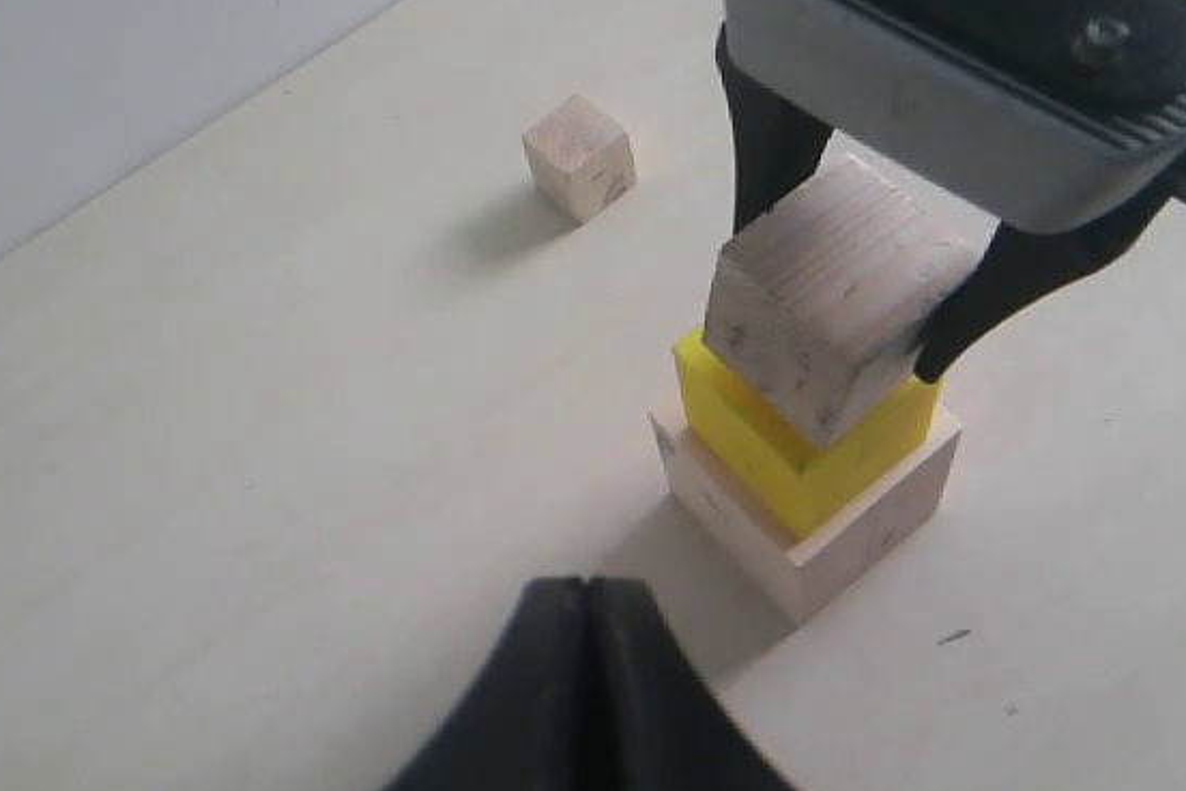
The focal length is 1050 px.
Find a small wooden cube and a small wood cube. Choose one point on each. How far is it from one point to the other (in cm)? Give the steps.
Small wooden cube: at (581, 160), depth ≈ 51.2 cm
Small wood cube: at (830, 284), depth ≈ 26.3 cm
Difference in the image plane ≈ 10.3 cm
Depth difference = 51.2 - 26.3 = 24.9 cm
Total distance = √(difference in the image plane² + depth difference²) = √(10.3² + 24.9²) = 26.9 cm
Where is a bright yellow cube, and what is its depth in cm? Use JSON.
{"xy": [800, 482], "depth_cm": 31.4}
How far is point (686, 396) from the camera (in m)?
0.36
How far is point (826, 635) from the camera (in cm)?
42.3
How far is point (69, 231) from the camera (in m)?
0.61
